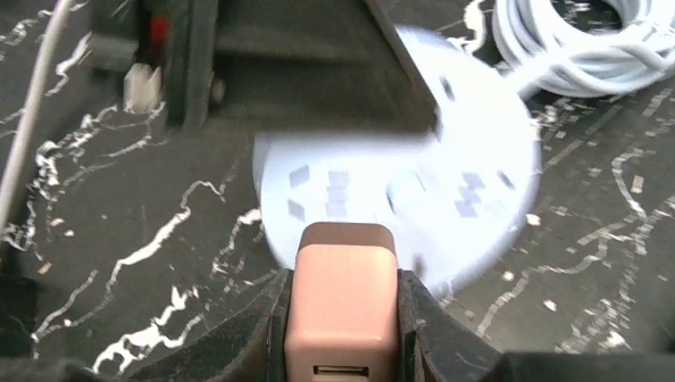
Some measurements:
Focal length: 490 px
* **camera proximity pixel (159, 155) vs pixel (423, 374):** pixel (423, 374)
* **measured distance pixel (216, 380) to pixel (423, 374) (cm):** 3.1
* **pixel (278, 105) distance from lens (cm):** 14.7
* **nearest to cam (pixel (543, 91)|pixel (216, 380)):** pixel (216, 380)
* **distance from camera to pixel (31, 97) (cm):** 31.8
